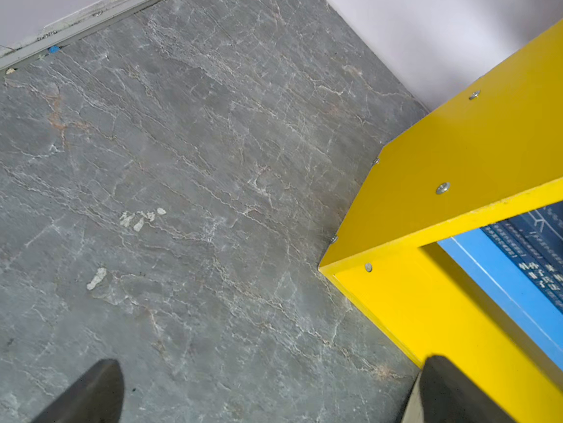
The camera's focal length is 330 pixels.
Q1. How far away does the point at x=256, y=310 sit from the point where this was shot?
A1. 30.0 centimeters

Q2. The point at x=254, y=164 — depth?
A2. 34.6 centimeters

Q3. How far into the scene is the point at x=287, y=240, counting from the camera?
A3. 33.6 centimeters

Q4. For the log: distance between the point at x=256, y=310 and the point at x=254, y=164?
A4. 13.6 centimeters

